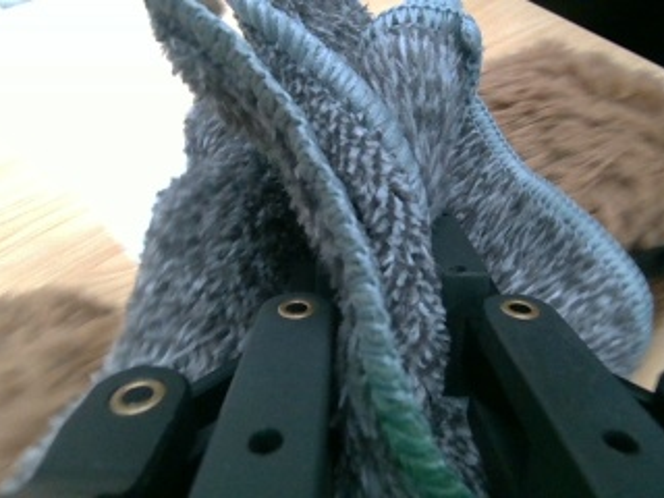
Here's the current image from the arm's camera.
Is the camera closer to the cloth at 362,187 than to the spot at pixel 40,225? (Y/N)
Y
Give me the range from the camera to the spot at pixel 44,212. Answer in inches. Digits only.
10.1
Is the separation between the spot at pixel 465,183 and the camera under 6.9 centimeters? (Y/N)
N
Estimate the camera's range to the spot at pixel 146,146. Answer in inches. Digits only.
11.3
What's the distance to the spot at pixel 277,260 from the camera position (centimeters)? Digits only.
9.9
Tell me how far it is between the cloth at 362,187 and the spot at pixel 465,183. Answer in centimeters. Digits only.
5.5
